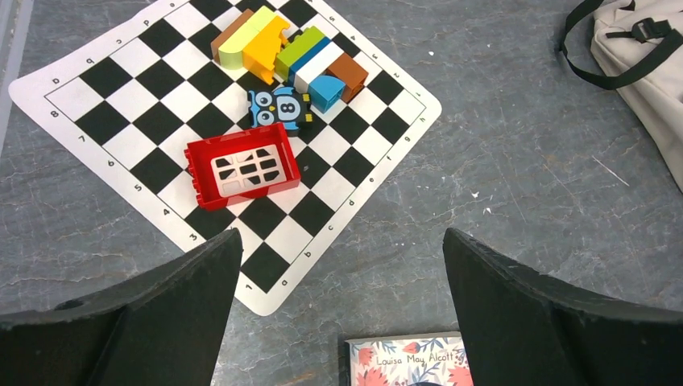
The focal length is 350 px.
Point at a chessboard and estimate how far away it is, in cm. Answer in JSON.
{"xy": [130, 96], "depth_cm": 36.3}
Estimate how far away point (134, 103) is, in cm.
36.3
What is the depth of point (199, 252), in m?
0.113
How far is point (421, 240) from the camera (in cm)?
40.0
